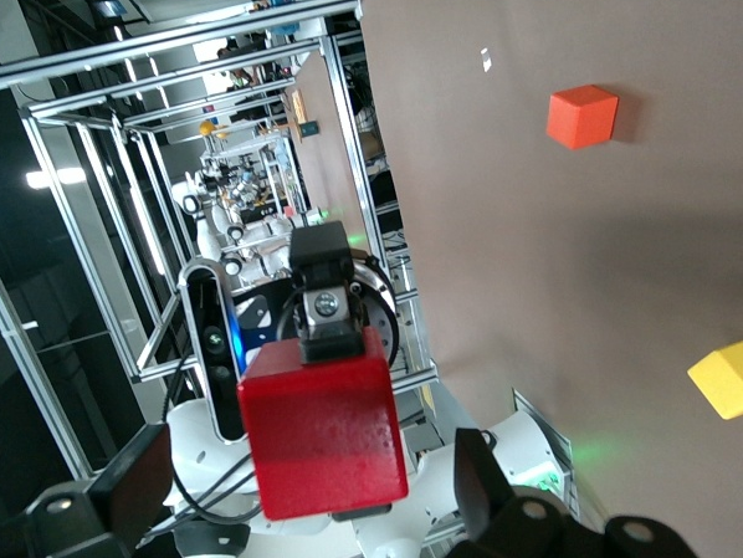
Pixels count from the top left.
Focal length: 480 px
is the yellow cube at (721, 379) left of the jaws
no

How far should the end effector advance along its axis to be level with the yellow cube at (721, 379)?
That'd be 243 millimeters.

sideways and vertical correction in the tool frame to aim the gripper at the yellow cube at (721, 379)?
Shift 339 millimeters right and 72 millimeters down.

